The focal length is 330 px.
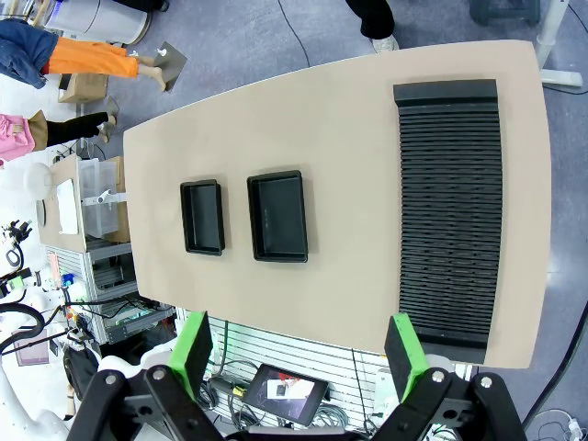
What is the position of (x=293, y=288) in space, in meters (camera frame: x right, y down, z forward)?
(-0.002, 0.132, 0.734)

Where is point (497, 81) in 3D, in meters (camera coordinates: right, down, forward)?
(0.350, -0.255, 0.448)

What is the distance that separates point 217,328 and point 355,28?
1.479 metres

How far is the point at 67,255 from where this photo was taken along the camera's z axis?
1.881m

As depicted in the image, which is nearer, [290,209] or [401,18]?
[290,209]

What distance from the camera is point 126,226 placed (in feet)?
6.929

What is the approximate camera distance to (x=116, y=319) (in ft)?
6.688

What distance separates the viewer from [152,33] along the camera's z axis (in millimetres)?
2194

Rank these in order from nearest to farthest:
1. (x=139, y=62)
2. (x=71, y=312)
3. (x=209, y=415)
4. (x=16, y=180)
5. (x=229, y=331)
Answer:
(x=229, y=331) < (x=209, y=415) < (x=71, y=312) < (x=139, y=62) < (x=16, y=180)

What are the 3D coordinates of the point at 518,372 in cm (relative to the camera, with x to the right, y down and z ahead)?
(110.3, 70.3, 123.7)

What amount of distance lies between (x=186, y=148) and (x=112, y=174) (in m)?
1.687

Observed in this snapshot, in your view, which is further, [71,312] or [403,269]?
[71,312]

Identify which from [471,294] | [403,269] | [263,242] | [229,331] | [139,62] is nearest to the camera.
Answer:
[471,294]

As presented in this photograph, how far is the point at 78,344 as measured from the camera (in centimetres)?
183.1

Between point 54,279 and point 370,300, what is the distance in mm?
2578

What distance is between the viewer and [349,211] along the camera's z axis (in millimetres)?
638

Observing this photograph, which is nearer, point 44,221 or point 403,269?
point 403,269

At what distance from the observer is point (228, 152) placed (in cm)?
77.8

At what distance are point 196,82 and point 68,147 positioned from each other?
2062 millimetres

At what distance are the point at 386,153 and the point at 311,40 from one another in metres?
1.262

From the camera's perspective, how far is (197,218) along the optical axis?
86.8 centimetres

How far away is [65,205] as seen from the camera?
1738 mm

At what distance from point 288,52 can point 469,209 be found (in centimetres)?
147.2
